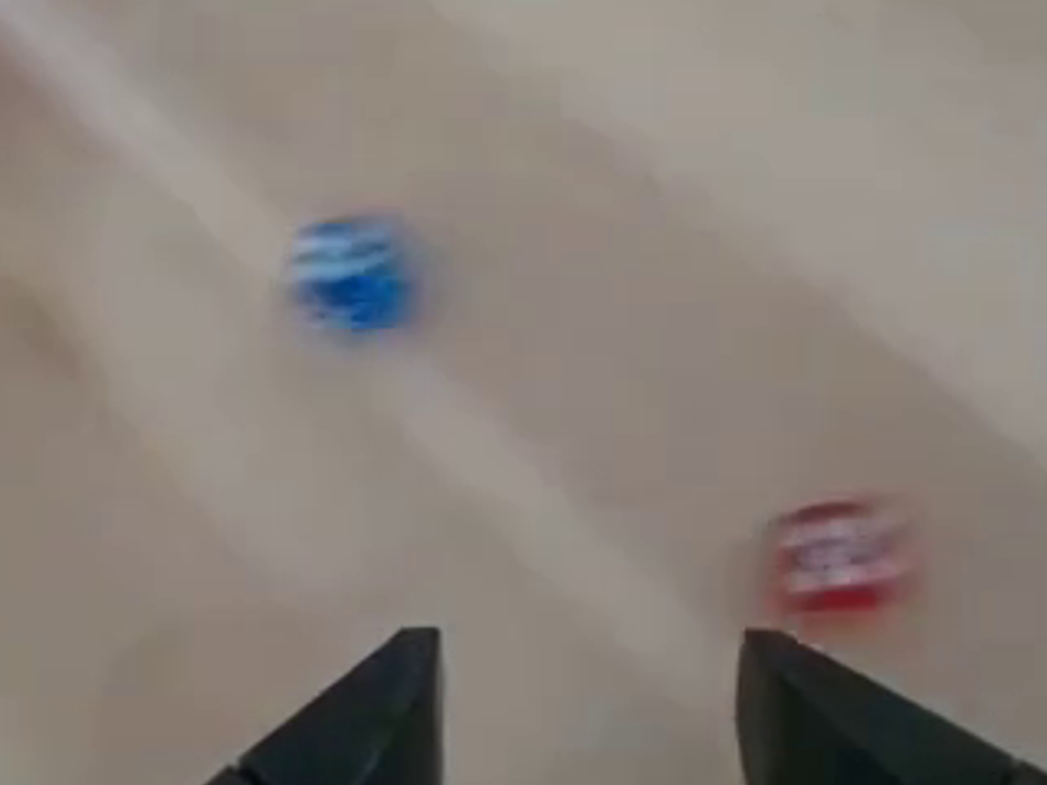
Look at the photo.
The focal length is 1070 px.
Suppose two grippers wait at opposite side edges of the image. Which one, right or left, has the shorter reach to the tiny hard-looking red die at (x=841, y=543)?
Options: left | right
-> right
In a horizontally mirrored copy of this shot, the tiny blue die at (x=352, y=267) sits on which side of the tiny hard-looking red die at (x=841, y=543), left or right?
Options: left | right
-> right
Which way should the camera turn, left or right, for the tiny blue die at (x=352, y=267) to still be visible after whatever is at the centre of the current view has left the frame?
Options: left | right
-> left
